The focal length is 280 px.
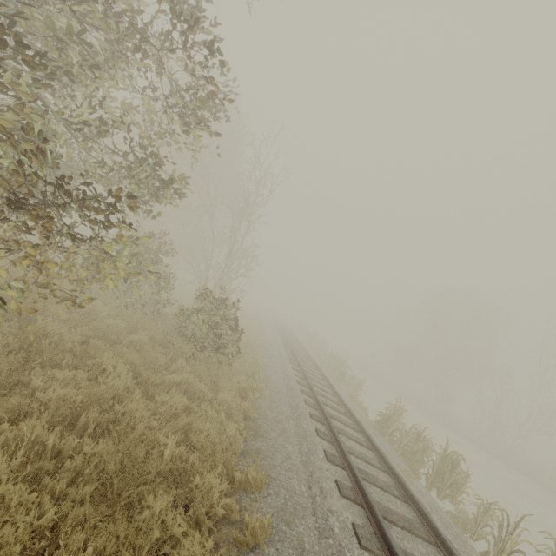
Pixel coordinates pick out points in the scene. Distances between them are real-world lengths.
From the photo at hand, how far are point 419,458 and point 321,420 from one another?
16.8 ft

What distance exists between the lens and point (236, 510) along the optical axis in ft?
12.4

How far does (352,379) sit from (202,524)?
1791 centimetres

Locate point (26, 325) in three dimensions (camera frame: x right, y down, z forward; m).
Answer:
(-5.41, 1.02, 5.98)

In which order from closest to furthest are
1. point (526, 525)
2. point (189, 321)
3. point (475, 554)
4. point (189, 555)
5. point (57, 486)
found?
point (189, 555) < point (57, 486) < point (475, 554) < point (189, 321) < point (526, 525)

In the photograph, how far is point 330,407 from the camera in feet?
32.6

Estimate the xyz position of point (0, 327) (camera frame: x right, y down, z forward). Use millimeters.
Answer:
(-5406, 956, 5414)

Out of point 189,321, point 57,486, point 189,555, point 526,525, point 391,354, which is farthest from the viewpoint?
point 391,354

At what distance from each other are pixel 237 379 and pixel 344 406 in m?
4.61

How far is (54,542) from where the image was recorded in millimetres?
2645

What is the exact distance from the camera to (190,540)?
10.8 feet

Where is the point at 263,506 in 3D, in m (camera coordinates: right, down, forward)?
(-0.21, 3.31, 4.04)

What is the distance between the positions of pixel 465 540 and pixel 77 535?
773 cm

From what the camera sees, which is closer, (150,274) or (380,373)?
(150,274)

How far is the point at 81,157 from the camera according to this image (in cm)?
749

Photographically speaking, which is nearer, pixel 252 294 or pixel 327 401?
pixel 327 401

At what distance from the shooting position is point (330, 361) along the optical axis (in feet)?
71.9

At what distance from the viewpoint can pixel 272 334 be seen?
21.8 meters

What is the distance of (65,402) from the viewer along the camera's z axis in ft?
13.4

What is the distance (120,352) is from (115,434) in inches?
116

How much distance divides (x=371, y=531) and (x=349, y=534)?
622 mm
